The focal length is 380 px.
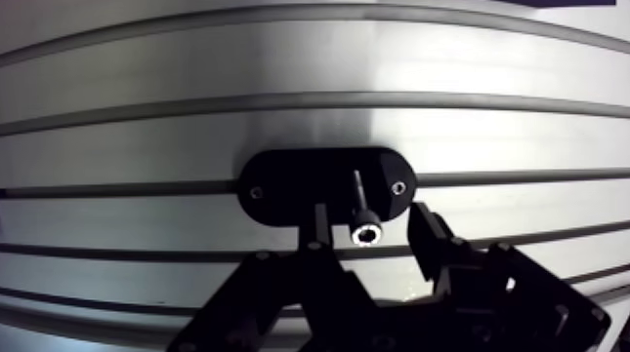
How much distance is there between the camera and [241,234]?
0.765ft

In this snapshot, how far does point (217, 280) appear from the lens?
0.245m

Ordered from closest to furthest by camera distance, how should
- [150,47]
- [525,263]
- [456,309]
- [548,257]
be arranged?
[456,309] → [525,263] → [150,47] → [548,257]

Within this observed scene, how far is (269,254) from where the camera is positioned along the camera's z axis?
0.130 meters

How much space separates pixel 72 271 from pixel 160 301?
0.254 ft

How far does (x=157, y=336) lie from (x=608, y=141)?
1.259ft

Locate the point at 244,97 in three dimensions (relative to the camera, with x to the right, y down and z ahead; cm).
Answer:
(-4.0, -4.5, 20.9)

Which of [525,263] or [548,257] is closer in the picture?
[525,263]

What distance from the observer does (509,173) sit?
23.2cm

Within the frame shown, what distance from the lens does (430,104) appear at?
21.5cm

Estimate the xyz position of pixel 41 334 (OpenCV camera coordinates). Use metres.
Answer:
(-0.247, 0.144, 0.250)

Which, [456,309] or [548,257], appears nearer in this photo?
[456,309]

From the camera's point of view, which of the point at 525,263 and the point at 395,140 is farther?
the point at 395,140

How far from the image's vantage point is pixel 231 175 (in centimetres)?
21.9

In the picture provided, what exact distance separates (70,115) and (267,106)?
133mm

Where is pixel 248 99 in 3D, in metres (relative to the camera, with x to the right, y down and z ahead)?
(-0.038, -0.044, 0.210)

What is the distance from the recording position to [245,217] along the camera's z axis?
0.753 feet

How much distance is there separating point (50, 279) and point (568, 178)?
41.6 cm

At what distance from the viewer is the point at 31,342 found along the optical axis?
0.254 meters

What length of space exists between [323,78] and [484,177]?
12.5cm

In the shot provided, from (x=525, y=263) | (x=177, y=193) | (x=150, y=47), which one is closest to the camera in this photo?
(x=525, y=263)

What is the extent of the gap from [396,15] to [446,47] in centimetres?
3.4

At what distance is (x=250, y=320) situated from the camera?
0.106 m
